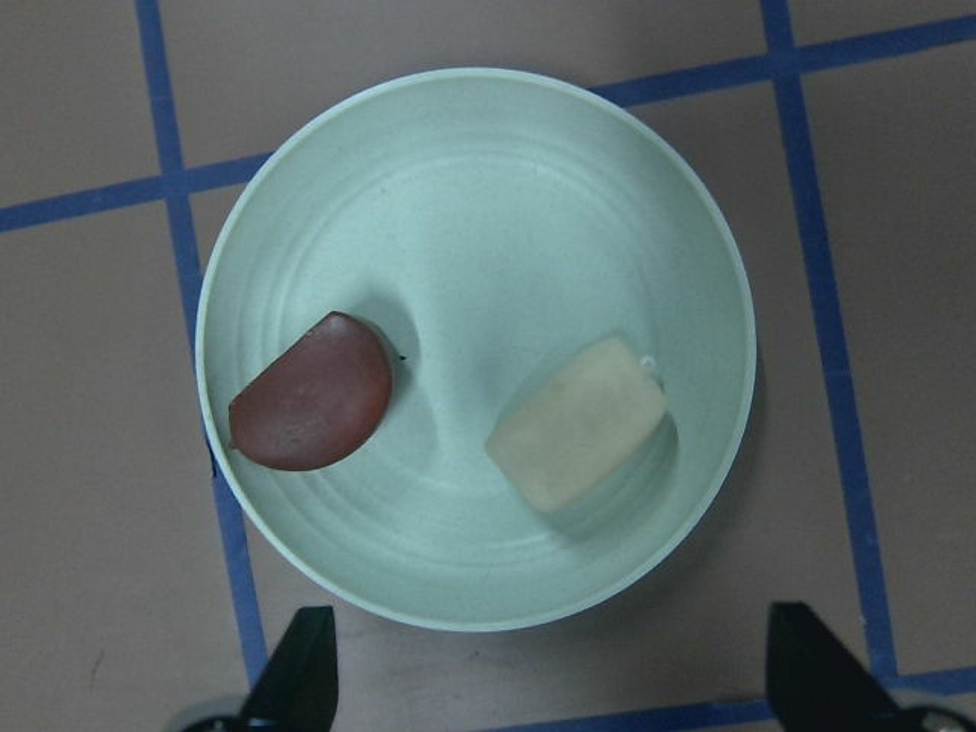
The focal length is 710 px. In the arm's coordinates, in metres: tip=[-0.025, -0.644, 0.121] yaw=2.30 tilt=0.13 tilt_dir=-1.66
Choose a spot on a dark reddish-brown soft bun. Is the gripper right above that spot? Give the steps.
Dark reddish-brown soft bun: pixel (316, 403)
Going straight down, the gripper lands at: (549, 515)
Gap right in the picture ≈ -0.078 m
Gap up in the picture ≈ 0.046 m
Picture right, in the arm's axes = (cos(yaw), sin(yaw)) = (cos(2.30), sin(2.30)) = (-0.666, 0.746)
Picture up, in the arm's axes = (-sin(yaw), cos(yaw)) = (-0.746, -0.666)
Move = gap right * picture right + gap up * picture up = -0.078 * (-0.666, 0.746) + 0.046 * (-0.746, -0.666) = (0.018, -0.089) m
Target = tip + move = (-0.025, -0.644) + (0.018, -0.089) = (-0.007, -0.733) m
Distance to move = sqrt(0.018^2 + (-0.089)^2) = 0.091 m
Lined up (within 0.02 m)? 0.091 >= 0.02, so no
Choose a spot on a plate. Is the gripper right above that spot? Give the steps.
Plate: pixel (493, 214)
Going straight down, the gripper lands at: (549, 515)
Gap right in the picture ≈ -0.020 m
Gap up in the picture ≈ 0.116 m
Picture right, in the arm's axes = (cos(yaw), sin(yaw)) = (cos(2.30), sin(2.30)) = (-0.666, 0.746)
Picture up, in the arm's axes = (-sin(yaw), cos(yaw)) = (-0.746, -0.666)
Move = gap right * picture right + gap up * picture up = -0.020 * (-0.666, 0.746) + 0.116 * (-0.746, -0.666) = (-0.073, -0.092) m
Target = tip + move = (-0.025, -0.644) + (-0.073, -0.092) = (-0.098, -0.736) m
Distance to move = sqrt((-0.073)^2 + (-0.092)^2) = 0.117 m
Lined up (within 0.02 m)? 0.117 >= 0.02, so no
